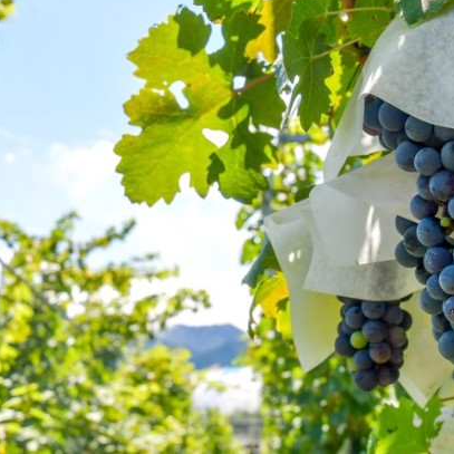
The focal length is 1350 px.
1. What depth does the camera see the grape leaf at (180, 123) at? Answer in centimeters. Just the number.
94.9
